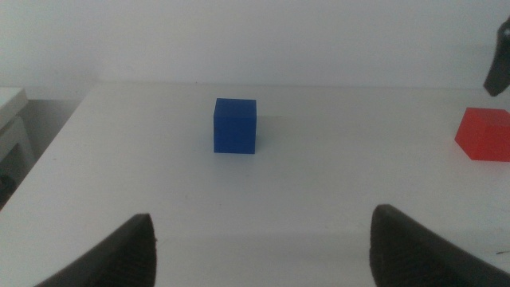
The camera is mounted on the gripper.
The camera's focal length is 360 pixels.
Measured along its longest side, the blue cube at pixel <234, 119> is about 6.7 centimeters.
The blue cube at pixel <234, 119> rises 5.4 centimeters from the table.
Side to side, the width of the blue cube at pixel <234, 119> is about 4.8 centimeters.
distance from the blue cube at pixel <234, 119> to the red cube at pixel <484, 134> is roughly 29.8 centimeters
